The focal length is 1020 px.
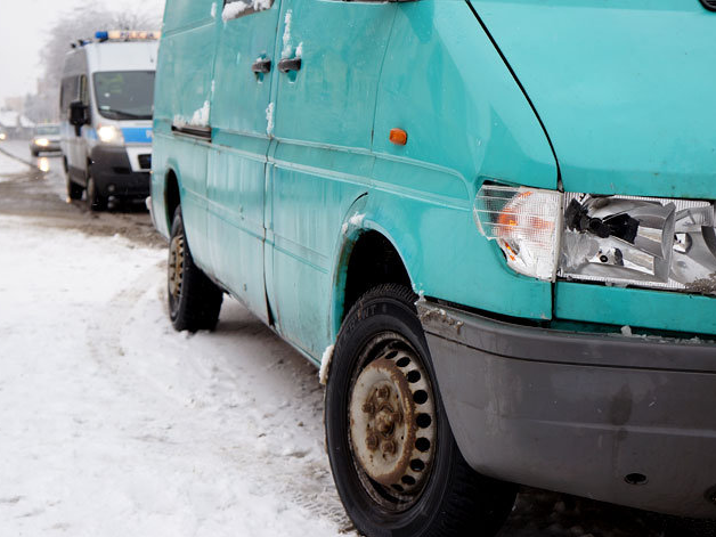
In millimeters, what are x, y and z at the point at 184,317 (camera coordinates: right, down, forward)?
(-1121, 316, 6544)

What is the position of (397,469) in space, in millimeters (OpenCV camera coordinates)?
(120, 614, 3118)

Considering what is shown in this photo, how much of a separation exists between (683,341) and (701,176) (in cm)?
40

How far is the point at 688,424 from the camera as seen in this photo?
2.43m

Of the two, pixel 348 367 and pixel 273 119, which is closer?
pixel 348 367

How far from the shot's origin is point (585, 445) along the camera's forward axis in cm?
251

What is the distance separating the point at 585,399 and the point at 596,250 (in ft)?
1.21

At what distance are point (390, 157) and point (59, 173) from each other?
84.1 feet

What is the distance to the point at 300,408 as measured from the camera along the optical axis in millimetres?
5003

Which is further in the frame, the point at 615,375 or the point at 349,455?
the point at 349,455

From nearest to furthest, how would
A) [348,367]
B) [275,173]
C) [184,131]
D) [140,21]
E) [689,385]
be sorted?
[689,385] < [348,367] < [275,173] < [184,131] < [140,21]

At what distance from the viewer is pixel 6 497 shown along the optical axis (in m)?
3.66

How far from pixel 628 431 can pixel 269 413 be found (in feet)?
8.86

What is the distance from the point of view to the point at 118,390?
207 inches

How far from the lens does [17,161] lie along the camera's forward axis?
37979 mm

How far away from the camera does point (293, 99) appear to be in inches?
156

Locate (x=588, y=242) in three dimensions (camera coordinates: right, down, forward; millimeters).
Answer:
(572, -65, 2535)

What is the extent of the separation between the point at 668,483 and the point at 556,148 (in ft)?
2.83

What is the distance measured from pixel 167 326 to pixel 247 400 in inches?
73.5

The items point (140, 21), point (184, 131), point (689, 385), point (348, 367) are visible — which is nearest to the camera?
point (689, 385)

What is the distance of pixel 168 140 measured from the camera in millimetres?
6647

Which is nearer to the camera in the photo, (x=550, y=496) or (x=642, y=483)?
(x=642, y=483)

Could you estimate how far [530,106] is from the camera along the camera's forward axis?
2566mm
